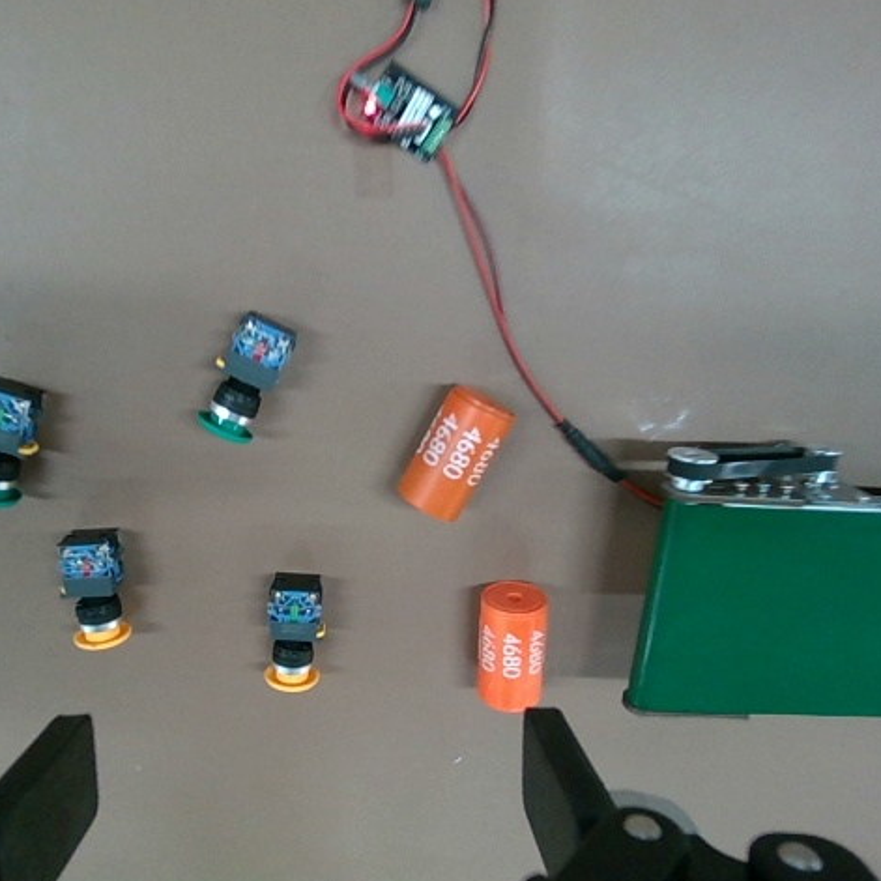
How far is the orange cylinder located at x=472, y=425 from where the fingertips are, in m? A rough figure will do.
about 0.30 m
